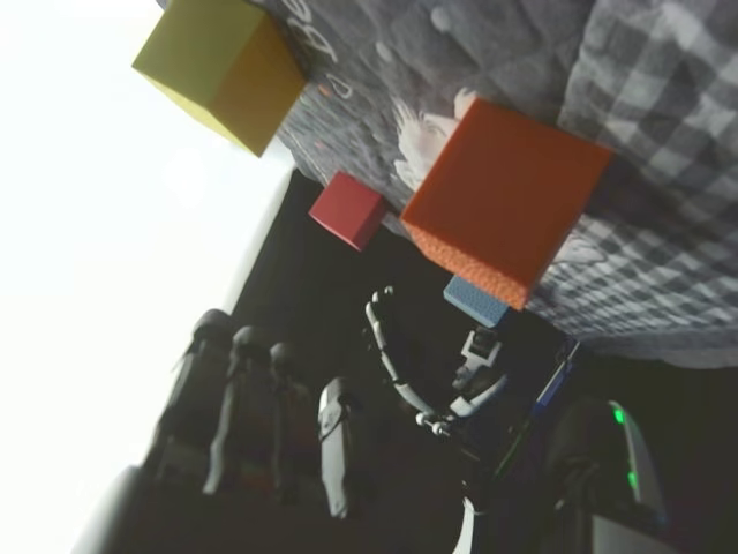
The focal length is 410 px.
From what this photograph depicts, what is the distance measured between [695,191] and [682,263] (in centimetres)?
5.2

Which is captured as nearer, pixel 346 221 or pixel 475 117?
pixel 475 117

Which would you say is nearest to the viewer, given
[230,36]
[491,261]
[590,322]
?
[491,261]

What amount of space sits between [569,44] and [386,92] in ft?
0.319

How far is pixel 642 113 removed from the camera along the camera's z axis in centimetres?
9.9

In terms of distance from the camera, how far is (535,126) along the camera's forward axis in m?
0.129

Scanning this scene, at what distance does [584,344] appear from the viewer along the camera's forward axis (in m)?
0.433

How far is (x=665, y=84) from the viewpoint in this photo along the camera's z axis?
0.289ft

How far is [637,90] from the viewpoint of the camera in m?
0.094

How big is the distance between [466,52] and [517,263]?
6.6cm

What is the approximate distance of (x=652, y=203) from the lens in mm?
130

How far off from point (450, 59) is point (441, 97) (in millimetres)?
25

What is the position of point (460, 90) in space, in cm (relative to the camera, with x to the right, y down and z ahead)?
(2.9, -8.0, 13.9)

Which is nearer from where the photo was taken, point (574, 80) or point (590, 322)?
point (574, 80)

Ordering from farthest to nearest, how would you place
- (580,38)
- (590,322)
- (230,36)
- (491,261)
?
(590,322), (230,36), (491,261), (580,38)

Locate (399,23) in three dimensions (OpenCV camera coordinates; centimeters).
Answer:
(0.7, -9.3, 12.3)

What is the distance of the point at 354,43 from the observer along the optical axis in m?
0.152

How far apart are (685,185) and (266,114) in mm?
189

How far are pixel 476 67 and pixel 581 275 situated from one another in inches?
6.24

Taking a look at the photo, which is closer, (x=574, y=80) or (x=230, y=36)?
(x=574, y=80)

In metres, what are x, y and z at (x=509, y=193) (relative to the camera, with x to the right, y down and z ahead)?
(0.042, -0.040, 0.129)

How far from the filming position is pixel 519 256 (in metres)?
0.126

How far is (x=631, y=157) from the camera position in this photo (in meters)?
0.117
